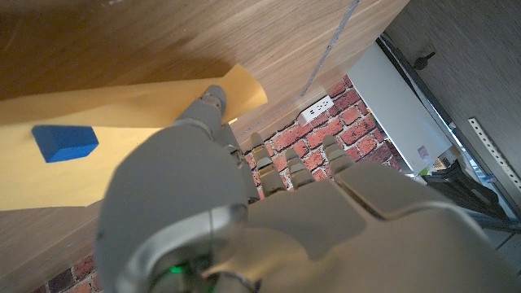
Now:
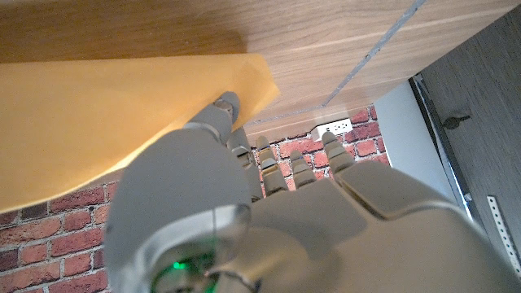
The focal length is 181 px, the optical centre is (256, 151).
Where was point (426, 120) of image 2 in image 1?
[397, 67]
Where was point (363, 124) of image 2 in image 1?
[342, 94]
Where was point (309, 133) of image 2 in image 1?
[296, 120]
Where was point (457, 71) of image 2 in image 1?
[413, 14]
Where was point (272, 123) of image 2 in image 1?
[261, 125]
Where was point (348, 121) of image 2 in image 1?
[327, 98]
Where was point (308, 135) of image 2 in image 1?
[295, 122]
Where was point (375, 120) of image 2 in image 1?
[351, 87]
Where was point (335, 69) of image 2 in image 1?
[305, 66]
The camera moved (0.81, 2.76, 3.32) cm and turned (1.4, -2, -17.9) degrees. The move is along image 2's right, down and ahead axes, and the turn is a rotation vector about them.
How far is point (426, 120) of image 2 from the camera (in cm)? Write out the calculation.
Same point in image 1: (397, 67)
Lens distortion: small, but non-square pixels can throw off triangulation
Depth by eye ≈ 152.8 cm
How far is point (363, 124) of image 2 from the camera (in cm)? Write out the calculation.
Same point in image 1: (342, 94)
Lens distortion: small
Without the rotation = (342, 94) rotated by (-1.4, 2, 17.9) degrees = (362, 128)
Parallax in y = 128 − 124 = 4 px, too small to triangulate
Depth by eye ≈ 80.2 cm
